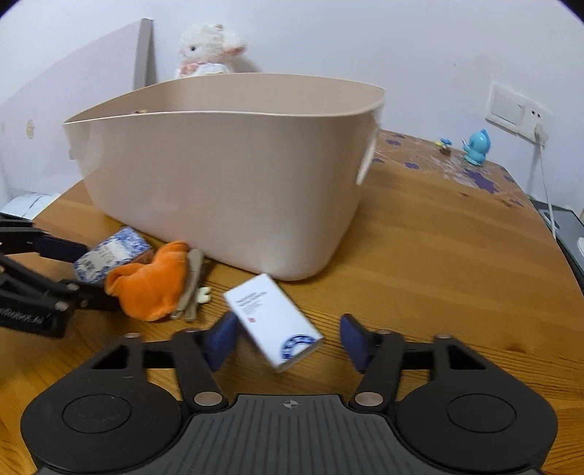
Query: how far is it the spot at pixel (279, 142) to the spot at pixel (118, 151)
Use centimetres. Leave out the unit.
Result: 12.5
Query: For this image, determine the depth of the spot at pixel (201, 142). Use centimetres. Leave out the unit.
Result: 12.4
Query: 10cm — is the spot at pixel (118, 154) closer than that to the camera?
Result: no
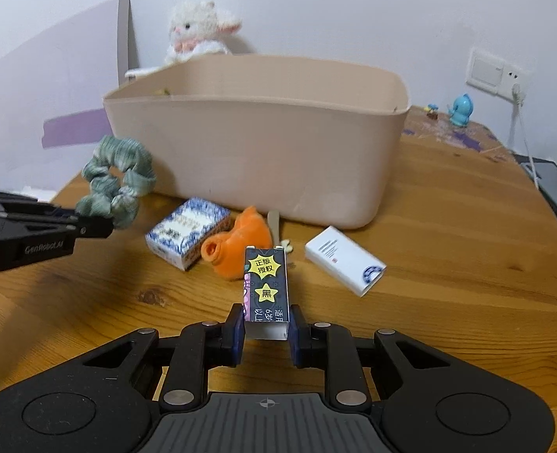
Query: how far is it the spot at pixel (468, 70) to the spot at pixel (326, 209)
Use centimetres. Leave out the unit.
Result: 56.9
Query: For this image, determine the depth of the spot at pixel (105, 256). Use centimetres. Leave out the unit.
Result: 24.5
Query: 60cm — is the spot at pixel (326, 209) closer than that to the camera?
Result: yes
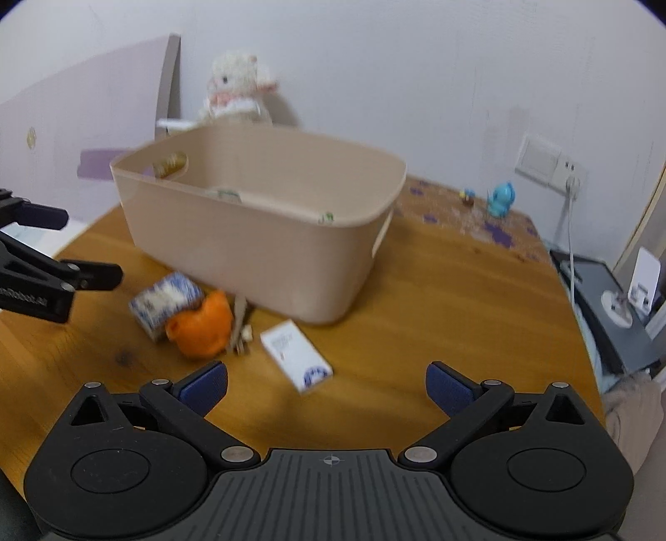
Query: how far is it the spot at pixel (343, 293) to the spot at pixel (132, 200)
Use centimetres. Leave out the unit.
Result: 23.1
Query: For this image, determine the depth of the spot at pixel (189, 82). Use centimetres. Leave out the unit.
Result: 57.0
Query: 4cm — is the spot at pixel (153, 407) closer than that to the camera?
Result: no
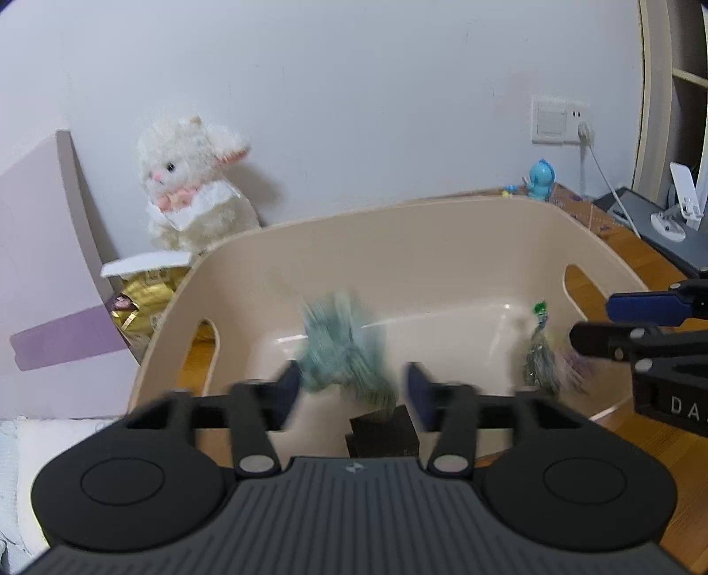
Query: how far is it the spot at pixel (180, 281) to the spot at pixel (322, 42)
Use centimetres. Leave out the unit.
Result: 37.5
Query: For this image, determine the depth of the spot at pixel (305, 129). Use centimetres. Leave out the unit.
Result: 45.0
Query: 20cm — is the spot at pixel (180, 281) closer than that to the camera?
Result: no
